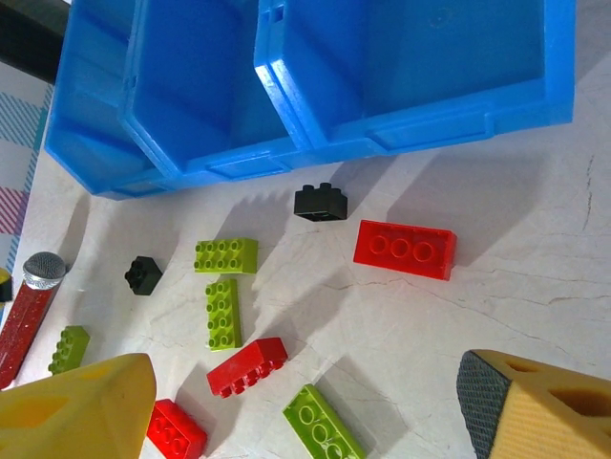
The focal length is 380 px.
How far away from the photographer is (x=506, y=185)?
0.244m

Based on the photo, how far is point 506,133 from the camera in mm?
249

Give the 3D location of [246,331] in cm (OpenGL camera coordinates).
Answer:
(-5.0, -9.2, -34.3)

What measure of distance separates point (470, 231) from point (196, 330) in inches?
10.78

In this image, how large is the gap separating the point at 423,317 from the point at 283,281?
124 mm

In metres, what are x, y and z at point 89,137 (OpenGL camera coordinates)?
(-0.241, 0.106, -0.423)

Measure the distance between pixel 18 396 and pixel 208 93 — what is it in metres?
0.352

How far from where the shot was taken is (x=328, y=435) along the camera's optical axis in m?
0.269

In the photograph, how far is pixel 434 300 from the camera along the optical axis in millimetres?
256

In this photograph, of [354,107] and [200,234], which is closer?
[354,107]

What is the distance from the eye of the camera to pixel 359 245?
0.884ft

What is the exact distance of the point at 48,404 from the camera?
7.0 centimetres

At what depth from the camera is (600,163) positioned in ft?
0.716

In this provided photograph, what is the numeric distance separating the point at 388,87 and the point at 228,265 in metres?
0.203

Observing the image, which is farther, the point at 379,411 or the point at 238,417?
the point at 238,417

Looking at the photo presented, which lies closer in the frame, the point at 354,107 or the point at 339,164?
the point at 354,107

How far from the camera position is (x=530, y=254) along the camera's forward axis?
0.753ft

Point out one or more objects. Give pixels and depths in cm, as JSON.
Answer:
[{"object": "blue bin", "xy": [401, 120], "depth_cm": 23.1}, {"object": "red lego", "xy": [405, 249], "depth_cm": 25.5}]
